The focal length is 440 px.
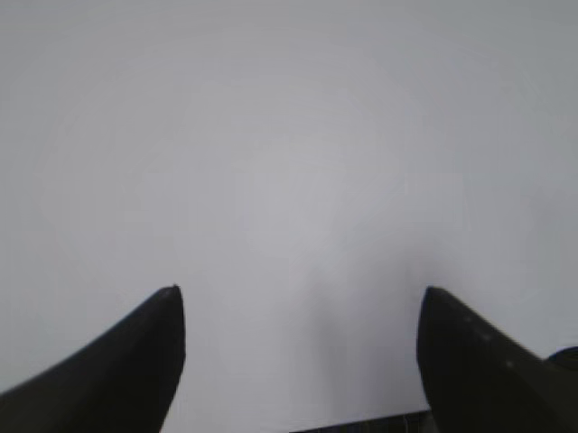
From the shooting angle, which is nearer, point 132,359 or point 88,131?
point 132,359

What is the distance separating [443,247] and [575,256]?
90 mm

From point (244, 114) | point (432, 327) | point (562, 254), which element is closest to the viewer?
point (432, 327)

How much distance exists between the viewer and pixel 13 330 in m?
0.365

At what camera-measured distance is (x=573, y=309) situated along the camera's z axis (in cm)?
31.3

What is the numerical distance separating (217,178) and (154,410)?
0.899 ft

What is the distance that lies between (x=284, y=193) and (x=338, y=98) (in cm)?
8.9

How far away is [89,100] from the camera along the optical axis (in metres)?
0.392

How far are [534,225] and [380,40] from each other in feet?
0.611

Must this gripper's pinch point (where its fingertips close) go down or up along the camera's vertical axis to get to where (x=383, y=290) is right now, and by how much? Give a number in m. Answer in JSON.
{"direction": "down", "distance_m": 0.035}

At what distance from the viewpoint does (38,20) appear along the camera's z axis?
0.412 meters

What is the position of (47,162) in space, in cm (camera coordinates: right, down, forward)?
(-20.9, -3.4, 38.7)

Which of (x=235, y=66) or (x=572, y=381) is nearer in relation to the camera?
(x=572, y=381)

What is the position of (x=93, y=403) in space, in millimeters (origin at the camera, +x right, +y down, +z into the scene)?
(-31, 32, 71)

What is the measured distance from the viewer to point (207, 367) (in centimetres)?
33.9

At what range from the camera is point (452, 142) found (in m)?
0.343

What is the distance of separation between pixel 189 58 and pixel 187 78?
18mm

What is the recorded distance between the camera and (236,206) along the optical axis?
0.358 metres

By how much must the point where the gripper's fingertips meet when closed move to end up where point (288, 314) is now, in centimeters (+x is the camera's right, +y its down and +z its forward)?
(-0.3, 5.4, 21.8)

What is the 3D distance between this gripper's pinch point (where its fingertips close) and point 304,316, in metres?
0.223

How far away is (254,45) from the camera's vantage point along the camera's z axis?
379 millimetres

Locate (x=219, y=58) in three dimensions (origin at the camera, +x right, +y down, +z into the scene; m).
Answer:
(-0.060, -0.123, 0.382)

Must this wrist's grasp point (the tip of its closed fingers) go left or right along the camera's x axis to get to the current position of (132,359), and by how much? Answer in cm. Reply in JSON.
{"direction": "left", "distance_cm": 3.3}

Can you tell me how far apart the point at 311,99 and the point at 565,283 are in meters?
0.232

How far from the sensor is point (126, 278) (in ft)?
1.180

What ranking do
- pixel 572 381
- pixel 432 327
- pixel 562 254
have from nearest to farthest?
pixel 572 381 → pixel 432 327 → pixel 562 254

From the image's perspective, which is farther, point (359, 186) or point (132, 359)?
point (359, 186)
